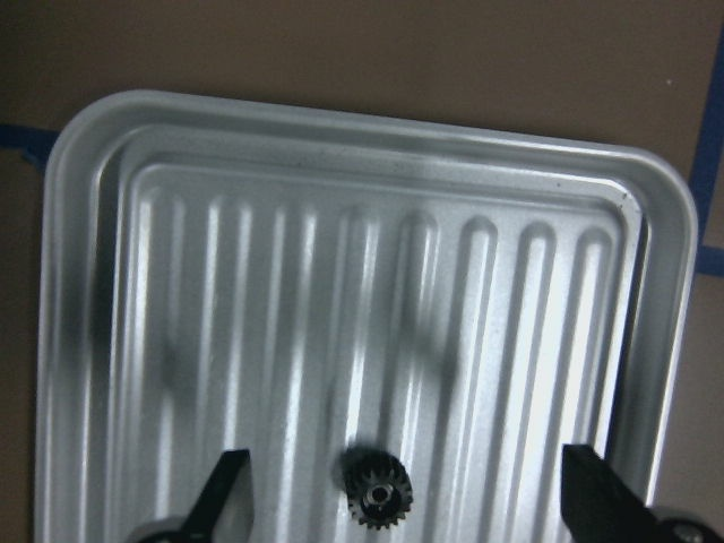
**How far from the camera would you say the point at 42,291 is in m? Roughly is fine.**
It's about 0.15 m away.

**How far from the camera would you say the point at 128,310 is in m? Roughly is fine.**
The point at 128,310 sits about 0.17 m away.

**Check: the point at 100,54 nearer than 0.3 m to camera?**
Yep

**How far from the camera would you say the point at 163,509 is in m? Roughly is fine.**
I'd estimate 0.18 m.

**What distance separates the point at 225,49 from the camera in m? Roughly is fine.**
0.16 m from the camera.

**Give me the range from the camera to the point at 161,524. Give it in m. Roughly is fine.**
Looks like 0.18 m.

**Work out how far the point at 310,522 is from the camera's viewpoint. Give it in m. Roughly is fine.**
Somewhere near 0.18 m.

